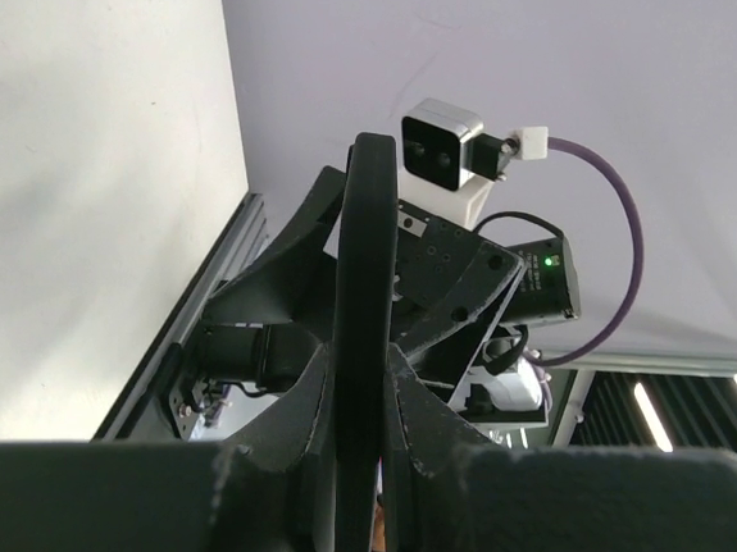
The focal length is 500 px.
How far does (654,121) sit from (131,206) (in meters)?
0.65

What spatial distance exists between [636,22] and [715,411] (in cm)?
307.9

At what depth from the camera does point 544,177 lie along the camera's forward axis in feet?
2.39

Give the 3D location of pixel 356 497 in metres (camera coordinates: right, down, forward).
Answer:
(-0.003, 0.049, 0.108)

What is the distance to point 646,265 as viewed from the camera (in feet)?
2.62

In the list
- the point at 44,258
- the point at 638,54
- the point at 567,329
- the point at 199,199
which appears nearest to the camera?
the point at 44,258

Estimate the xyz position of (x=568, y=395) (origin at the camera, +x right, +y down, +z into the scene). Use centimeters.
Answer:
(192.7, 115.0, 479.2)

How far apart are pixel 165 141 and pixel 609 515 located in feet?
1.64

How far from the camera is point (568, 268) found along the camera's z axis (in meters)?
0.32

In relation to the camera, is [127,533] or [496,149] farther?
[496,149]

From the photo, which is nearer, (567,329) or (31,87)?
(31,87)

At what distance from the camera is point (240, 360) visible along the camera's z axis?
1.748ft

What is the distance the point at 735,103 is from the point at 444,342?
0.63 meters

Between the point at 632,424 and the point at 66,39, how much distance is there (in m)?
4.43

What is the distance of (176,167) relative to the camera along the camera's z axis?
0.49 metres

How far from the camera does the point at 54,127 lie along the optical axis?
313mm

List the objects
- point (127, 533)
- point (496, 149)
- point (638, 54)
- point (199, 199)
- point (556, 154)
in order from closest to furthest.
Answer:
point (127, 533)
point (496, 149)
point (199, 199)
point (638, 54)
point (556, 154)

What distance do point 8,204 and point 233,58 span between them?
1.506 feet

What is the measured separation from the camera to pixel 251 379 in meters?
0.54

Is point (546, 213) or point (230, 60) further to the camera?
point (546, 213)

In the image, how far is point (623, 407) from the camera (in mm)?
4081

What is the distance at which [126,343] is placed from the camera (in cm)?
40.7

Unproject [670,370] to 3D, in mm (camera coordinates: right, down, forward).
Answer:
(554, 174, 909)
